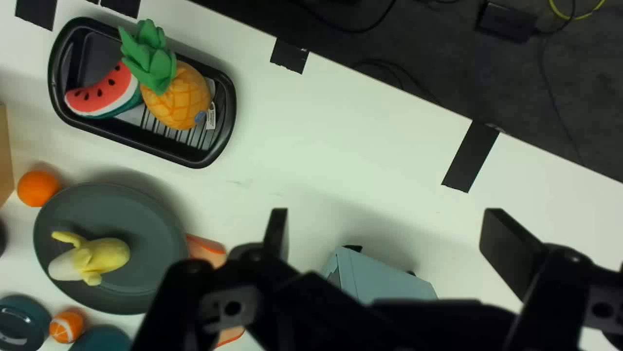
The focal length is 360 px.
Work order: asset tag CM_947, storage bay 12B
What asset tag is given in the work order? CM_947
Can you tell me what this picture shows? A view from above of a white table with toy fruit, dark plates and a black tray, with a dark gripper at the bottom edge.
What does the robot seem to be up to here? It seems to be sorting or picking up toy food and dishes on a white table.
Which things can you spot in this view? There are a plush pineapple, a watermelon slice, a black tray, a peeled toy banana on a dark plate, orange fruits, a grayish-blue box, black tape strips and some cables.
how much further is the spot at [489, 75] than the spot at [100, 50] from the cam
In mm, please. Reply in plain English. About 787 mm.
